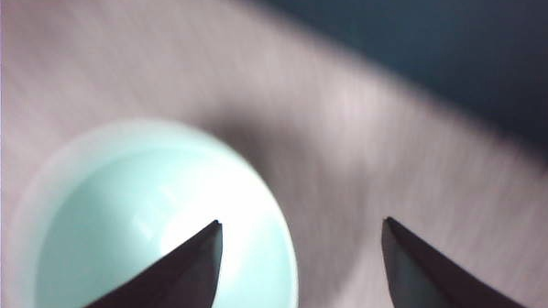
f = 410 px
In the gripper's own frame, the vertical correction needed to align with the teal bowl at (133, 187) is 2.6 cm down.
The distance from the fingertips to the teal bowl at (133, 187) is 11.6 cm.
